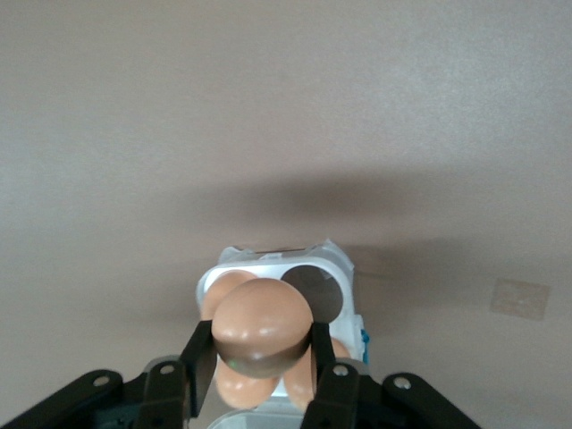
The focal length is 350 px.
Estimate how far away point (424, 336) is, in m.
0.232
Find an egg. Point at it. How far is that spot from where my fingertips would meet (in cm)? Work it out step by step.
Where the fingertips would meet: pixel (265, 341), depth ~ 16.4 cm
Egg: pixel (263, 319), depth ~ 13.8 cm
Ahead = object depth - fingertip depth = 13.8 - 16.4 = -2.6 cm
Right of the fingertips ~ 0.1 cm
Down from the fingertips ~ -1.8 cm
Total distance = sqrt(ahead**2 + right**2 + down**2) = sqrt((-2.6)**2 + 0.1**2 + (-1.8)**2) = 3.2 cm
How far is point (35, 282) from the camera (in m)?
0.317
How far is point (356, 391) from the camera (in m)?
0.106
